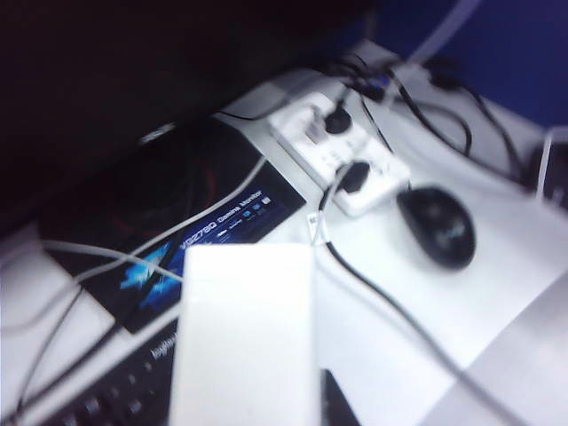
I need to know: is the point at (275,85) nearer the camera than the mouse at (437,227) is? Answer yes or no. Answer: No.
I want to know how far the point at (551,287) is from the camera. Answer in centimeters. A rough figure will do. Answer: Approximately 43 centimeters.
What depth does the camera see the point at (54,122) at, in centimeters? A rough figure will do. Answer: Approximately 28 centimeters.
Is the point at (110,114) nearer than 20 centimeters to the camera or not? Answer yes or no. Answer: No.
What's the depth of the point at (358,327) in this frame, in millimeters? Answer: Approximately 398 millimeters.
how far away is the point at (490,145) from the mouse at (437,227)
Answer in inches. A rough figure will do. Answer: Approximately 11 inches.
